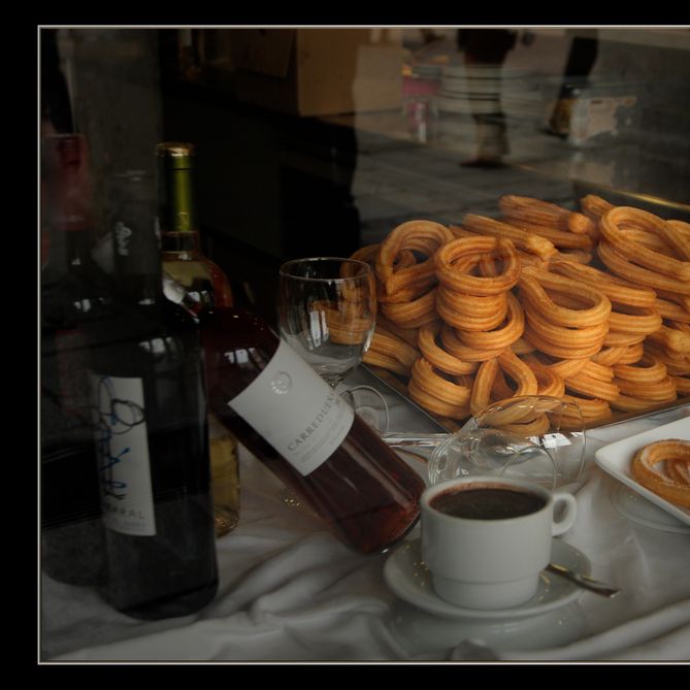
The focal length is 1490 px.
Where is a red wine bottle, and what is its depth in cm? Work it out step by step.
Location: (152, 430)
Opposite edges: (130, 173), (164, 616)
Size in pixels = √((164 − 130)² + (616 − 173)²) = 444 px
Physical size ≈ 28.6 cm
Depth = focal length × physical size ÷ size in pixels = 1490 × 28.6 ÷ 444 = 96.0 cm
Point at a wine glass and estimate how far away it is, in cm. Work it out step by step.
Location: (332, 327)
Opposite edges: (301, 506), (320, 257)
Size in pixels = √((320 − 301)² + (506 − 257)²) = 250 px
Physical size ≈ 20.0 cm
Depth = focal length × physical size ÷ size in pixels = 1490 × 20.0 ÷ 250 = 119.2 cm
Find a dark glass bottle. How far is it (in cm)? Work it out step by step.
Location: (67, 369)
Opposite edges: (67, 134), (70, 583)
Size in pixels = √((70 − 67)² + (583 − 134)²) = 449 px
Physical size ≈ 29.1 cm
Depth = focal length × physical size ÷ size in pixels = 1490 × 29.1 ÷ 449 = 96.6 cm
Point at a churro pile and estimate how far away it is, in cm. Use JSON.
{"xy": [567, 309], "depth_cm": 128.8}
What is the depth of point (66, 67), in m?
0.966
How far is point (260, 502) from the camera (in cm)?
114.7
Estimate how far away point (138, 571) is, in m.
0.993
